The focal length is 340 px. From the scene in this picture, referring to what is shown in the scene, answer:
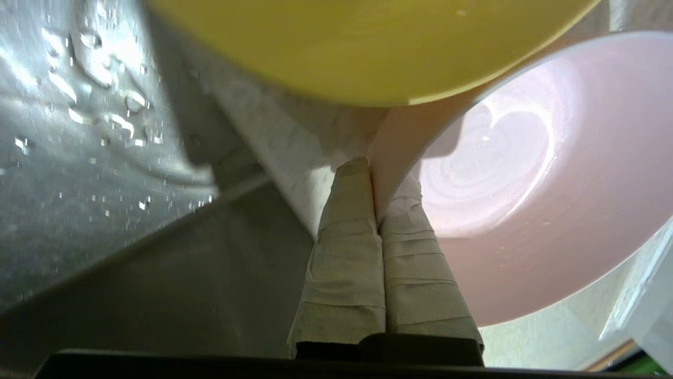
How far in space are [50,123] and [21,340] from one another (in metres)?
0.27

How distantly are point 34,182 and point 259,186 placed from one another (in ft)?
0.70

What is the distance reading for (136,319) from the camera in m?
0.38

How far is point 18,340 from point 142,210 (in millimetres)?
210

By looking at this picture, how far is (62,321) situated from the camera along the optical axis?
1.261 ft

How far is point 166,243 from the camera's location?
14.72 inches

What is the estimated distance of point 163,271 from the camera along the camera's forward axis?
376 millimetres

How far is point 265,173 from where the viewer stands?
14.50 inches

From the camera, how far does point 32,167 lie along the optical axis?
0.32 m

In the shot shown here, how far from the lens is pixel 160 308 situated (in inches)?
14.71

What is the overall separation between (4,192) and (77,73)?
144 millimetres

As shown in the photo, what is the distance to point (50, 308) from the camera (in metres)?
0.38

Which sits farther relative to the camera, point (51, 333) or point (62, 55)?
point (51, 333)

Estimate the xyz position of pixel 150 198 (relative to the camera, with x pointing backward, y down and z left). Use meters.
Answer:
(-0.370, 0.009, 0.206)

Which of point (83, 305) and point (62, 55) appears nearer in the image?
point (62, 55)

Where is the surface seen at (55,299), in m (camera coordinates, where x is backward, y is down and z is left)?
(-0.382, 0.124, 0.322)
